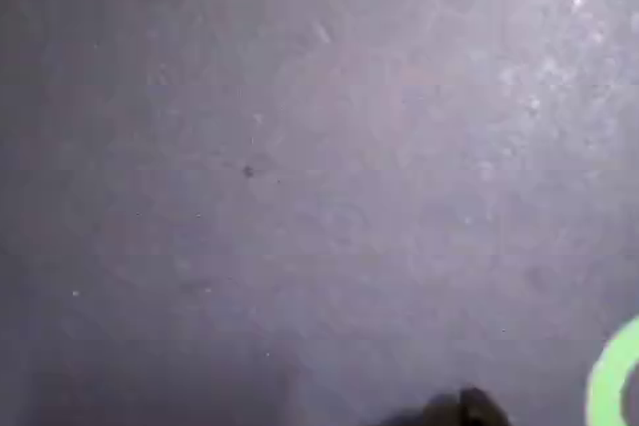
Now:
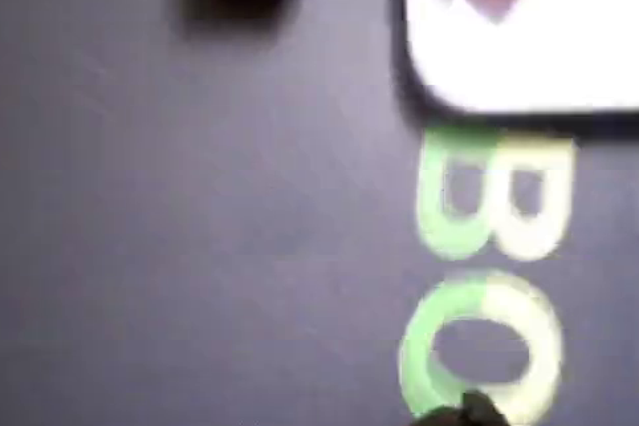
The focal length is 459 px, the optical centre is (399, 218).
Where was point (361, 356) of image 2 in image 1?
[547, 370]
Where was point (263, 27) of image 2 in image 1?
out of view
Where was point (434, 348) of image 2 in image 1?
[635, 379]
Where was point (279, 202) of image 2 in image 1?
[485, 165]
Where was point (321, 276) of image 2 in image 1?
[517, 265]
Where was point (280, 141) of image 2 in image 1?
[502, 91]
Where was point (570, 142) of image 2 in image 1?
out of view
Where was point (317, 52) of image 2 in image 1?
out of view
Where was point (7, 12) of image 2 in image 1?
out of view
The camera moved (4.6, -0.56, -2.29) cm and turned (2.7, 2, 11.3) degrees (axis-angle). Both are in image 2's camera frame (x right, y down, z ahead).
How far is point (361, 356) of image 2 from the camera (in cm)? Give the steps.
Same point in image 1: (547, 370)
Lens distortion: small
With the camera's turn undone = (547, 370) rotated by (-2.7, -2, -11.3) degrees = (561, 362)
Shift in x = 561 - 361 = 200 px
Pixels from centre = 561 - 399 = 162 px
Depth = (focal length × move right - pixels from centre × move ahead) / shift = (459 × 4.6 - 162 × (-2.29)) / 200 = (2111.4 - (-370.98)) / 200 = 2482.38 / 200 = 12.4 cm
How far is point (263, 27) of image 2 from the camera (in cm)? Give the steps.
Same point in image 1: out of view, so can't triangulate
Depth by eye ≈ 12.5 cm
